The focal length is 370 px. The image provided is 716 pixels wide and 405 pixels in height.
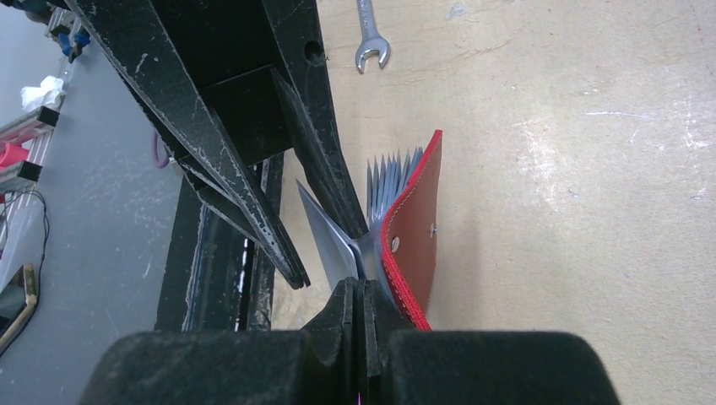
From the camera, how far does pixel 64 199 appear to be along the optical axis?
1.841 ft

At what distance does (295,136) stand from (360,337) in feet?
0.325

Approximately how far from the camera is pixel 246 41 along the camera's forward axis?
0.465 ft

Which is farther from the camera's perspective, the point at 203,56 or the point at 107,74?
the point at 107,74

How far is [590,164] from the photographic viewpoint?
0.747ft

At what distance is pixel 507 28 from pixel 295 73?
22.1 centimetres

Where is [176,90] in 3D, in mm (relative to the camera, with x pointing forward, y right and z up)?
(125, -65, 40)

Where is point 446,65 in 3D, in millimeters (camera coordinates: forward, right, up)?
(302, 68, 117)

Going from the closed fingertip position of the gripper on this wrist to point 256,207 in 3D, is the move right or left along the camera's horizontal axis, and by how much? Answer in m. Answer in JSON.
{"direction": "left", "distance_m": 0.038}

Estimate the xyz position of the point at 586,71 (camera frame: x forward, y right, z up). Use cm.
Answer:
(24.6, 15.1, 9.2)

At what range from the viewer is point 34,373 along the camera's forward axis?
0.450m

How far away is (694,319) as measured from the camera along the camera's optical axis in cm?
18.3

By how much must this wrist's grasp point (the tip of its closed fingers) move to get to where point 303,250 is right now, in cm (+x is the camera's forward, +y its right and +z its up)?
(17.2, -5.1, -0.2)

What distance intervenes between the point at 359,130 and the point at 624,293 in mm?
226

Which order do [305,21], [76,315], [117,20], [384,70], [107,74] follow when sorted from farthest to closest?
1. [107,74]
2. [76,315]
3. [384,70]
4. [305,21]
5. [117,20]

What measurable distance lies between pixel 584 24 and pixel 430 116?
0.123 meters

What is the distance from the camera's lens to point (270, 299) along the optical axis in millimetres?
320

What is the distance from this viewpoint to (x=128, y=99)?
21.88 inches

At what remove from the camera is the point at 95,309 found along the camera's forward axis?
0.429m

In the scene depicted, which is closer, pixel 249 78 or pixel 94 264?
pixel 249 78

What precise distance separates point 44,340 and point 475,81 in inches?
23.33

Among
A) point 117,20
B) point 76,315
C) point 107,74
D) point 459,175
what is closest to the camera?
point 117,20

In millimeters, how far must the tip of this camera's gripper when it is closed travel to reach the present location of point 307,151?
63

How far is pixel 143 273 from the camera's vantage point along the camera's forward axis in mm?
405

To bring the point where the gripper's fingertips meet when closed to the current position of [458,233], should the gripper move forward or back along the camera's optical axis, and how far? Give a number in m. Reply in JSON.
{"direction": "forward", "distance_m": 0.109}

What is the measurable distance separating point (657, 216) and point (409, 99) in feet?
0.628

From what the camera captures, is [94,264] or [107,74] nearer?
[94,264]
